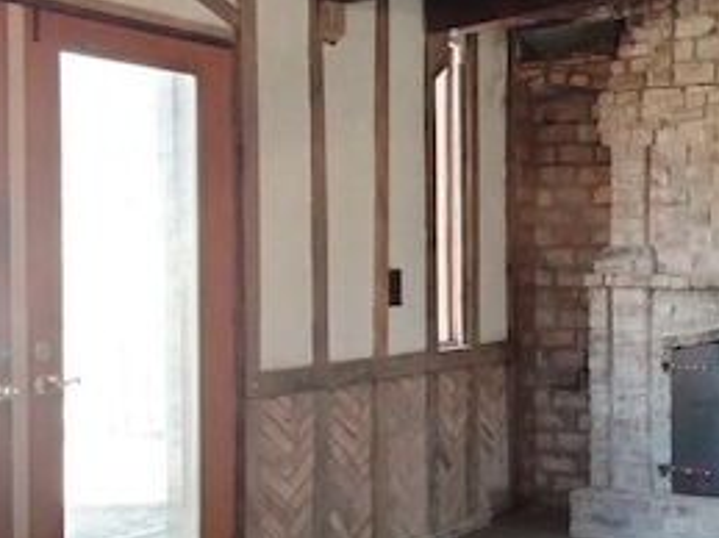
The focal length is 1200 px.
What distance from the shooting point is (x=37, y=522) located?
4133 mm

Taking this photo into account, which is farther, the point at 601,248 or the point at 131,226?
the point at 601,248

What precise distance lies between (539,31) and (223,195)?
2.47m

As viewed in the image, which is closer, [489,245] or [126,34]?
[126,34]

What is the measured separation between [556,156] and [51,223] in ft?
11.3

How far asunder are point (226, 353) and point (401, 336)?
120cm

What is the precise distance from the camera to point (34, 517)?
4124 millimetres

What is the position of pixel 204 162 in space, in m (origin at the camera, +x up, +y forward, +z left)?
(0.41, 4.76, 0.58)

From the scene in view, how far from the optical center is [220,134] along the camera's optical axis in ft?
15.9

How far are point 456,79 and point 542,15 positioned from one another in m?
0.84

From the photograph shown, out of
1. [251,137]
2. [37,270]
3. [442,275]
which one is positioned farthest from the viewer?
[442,275]

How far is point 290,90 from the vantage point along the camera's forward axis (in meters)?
5.20

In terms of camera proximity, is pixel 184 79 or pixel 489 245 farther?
pixel 489 245

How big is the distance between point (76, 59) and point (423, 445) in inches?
103

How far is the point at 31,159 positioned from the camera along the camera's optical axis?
412 centimetres

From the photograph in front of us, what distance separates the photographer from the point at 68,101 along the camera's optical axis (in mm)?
4270

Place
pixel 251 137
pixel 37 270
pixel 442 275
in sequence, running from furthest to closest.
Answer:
pixel 442 275, pixel 251 137, pixel 37 270

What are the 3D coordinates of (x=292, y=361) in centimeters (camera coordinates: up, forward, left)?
(-40, 519, 27)

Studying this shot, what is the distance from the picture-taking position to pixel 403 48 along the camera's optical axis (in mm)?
5912

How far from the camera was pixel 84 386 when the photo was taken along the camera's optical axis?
433 cm

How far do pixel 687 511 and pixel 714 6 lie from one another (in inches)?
99.8

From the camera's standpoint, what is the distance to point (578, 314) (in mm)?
6721

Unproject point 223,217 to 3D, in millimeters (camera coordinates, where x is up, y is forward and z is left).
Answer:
(200, 4834, 517)
